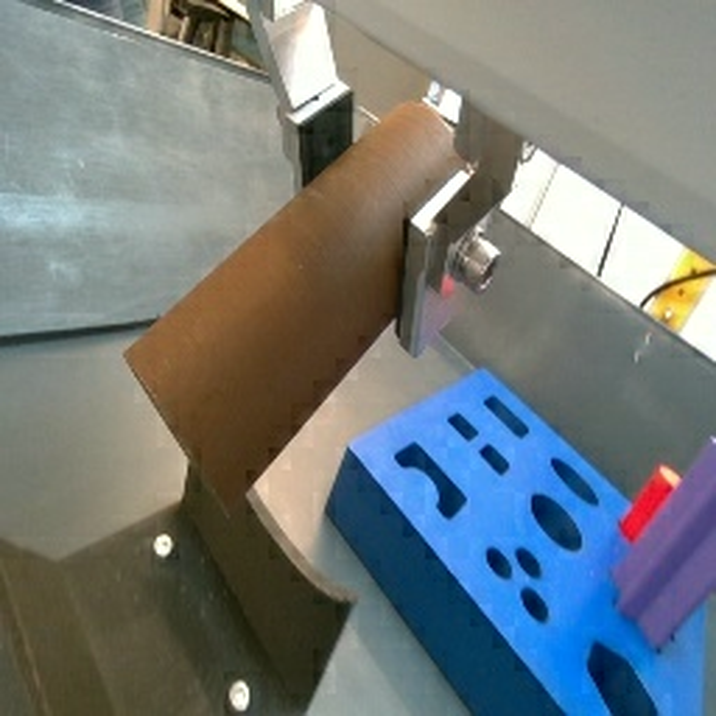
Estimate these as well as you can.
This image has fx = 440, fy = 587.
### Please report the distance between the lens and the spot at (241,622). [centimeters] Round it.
I'd say 24 cm.

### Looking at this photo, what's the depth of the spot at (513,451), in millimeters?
The spot at (513,451) sits about 377 mm away.

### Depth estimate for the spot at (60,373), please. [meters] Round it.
Roughly 0.31 m from the viewpoint.

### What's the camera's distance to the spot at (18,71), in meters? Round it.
0.33 m.

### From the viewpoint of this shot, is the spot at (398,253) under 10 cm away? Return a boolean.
False

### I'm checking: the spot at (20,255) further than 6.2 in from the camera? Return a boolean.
True

